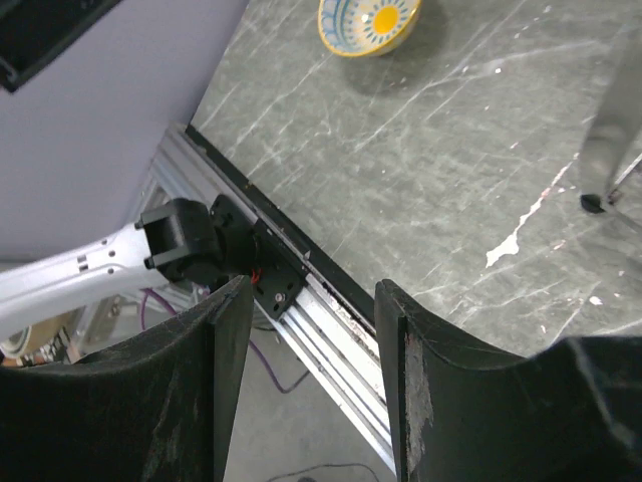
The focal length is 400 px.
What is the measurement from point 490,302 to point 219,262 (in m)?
0.291

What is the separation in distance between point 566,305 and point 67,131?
0.662 metres

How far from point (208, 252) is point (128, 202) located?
1.242 feet

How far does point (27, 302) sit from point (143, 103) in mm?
364

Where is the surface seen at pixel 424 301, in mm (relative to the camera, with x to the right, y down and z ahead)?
(98, 65, 402)

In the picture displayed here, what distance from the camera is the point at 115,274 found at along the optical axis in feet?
1.320

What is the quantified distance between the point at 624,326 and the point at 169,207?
0.437 meters

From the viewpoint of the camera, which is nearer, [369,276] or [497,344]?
[497,344]

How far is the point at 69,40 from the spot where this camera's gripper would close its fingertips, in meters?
0.172

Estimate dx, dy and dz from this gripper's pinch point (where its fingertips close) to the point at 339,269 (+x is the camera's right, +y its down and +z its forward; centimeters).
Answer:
(1.6, 2.0, 31.7)

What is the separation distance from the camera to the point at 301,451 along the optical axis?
1293 millimetres

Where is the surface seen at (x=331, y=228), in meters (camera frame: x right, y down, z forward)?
(0.004, -0.012, 0.474)

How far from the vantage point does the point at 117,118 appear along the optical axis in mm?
606

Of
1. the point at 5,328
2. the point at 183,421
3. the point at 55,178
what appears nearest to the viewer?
the point at 183,421

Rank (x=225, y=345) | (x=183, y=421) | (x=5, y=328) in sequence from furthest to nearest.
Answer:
(x=5, y=328), (x=225, y=345), (x=183, y=421)

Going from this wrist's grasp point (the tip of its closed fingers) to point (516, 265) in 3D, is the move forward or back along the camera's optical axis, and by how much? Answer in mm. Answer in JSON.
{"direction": "forward", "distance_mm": 208}

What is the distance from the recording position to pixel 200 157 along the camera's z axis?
0.622 metres

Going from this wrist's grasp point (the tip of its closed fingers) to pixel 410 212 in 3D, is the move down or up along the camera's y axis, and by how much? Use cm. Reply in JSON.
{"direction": "up", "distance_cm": 4.4}

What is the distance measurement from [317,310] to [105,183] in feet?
1.459

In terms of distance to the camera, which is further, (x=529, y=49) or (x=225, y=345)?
(x=529, y=49)

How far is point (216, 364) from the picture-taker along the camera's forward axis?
8.7 cm

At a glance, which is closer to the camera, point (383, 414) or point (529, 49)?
point (383, 414)

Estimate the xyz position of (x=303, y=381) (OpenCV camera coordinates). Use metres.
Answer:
(-0.083, 0.473, 1.306)

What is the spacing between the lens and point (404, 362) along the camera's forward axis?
0.256 ft

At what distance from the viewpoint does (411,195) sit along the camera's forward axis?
419 millimetres

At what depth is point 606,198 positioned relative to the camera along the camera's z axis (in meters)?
0.319

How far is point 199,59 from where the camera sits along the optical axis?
62.8 cm
